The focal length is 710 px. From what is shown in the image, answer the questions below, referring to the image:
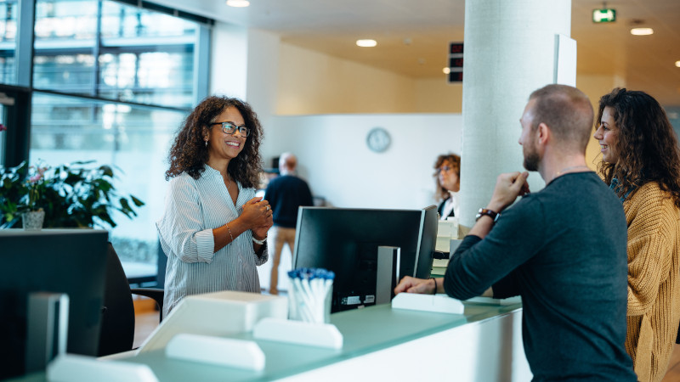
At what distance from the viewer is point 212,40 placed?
9016 millimetres

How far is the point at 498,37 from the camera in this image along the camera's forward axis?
9.86 ft

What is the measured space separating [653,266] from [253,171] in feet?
5.20

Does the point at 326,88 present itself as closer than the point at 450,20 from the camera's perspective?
No

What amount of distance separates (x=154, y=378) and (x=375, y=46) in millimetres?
9186

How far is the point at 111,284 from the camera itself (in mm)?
3043

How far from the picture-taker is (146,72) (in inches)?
327

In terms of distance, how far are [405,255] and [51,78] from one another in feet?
19.0

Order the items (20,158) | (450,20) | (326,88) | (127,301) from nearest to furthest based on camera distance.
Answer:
(127,301)
(20,158)
(450,20)
(326,88)

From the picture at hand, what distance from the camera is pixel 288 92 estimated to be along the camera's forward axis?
32.2 feet

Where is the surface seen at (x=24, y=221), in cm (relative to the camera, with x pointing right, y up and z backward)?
(-246, -23, -555)

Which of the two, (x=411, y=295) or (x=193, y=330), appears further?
(x=411, y=295)

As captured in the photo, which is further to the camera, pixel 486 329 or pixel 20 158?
pixel 20 158

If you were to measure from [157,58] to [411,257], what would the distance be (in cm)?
661

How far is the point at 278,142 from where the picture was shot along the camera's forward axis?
950 cm

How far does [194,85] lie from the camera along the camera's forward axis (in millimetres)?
8977

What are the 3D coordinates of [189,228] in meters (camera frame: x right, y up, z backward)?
(-0.55, -0.14, -2.60)

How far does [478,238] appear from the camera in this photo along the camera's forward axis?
6.39ft

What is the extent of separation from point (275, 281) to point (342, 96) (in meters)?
4.07

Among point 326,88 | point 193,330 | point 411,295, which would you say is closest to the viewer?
point 193,330

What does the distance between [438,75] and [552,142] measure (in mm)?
11406

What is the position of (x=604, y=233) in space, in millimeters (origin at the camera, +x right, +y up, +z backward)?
(666, -106, -1794)

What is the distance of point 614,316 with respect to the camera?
1.84 metres
